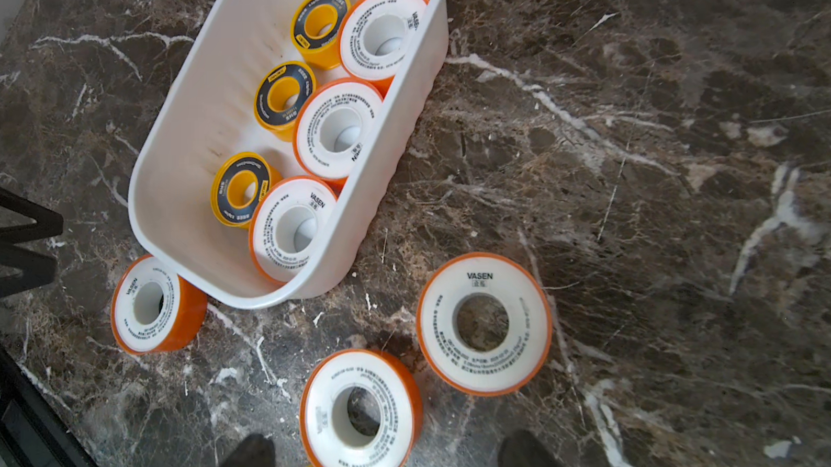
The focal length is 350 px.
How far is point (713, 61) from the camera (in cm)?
20.4
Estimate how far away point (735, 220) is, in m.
0.186
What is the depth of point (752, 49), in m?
0.199
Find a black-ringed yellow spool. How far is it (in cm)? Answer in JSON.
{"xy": [316, 23], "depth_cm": 28.1}
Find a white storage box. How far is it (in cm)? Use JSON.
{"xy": [205, 128], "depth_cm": 27.0}
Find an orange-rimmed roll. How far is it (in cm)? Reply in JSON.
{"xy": [159, 307], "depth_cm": 28.7}
